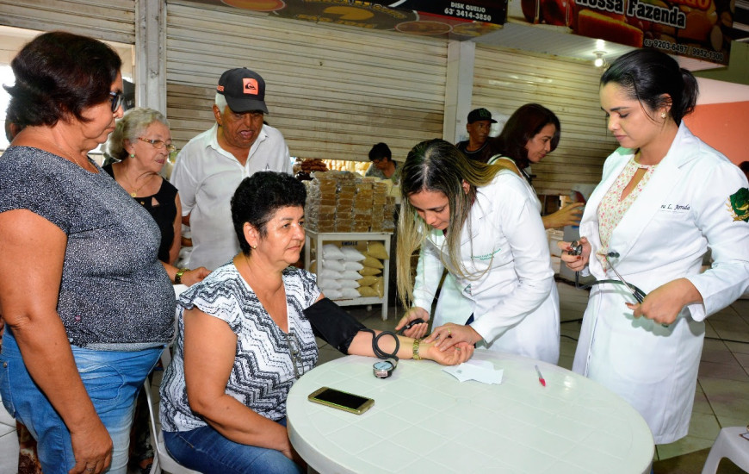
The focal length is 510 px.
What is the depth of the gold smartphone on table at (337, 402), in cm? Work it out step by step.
Opposite edges: (311, 392), (370, 408)
True span ≈ 17.3 cm
Span in the image = √((370 - 311)² + (408 - 392)²) = 61 px
Depth = focal length × true span / span in the image = 510 × 17.3 / 61 = 144.6 cm
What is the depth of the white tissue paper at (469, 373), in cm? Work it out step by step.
Opposite edges: (443, 368), (503, 373)
True span ≈ 20.0 cm
Span in the image = √((503 - 443)² + (373 - 368)²) = 60 px
Depth = focal length × true span / span in the image = 510 × 20.0 / 60 = 170.0 cm
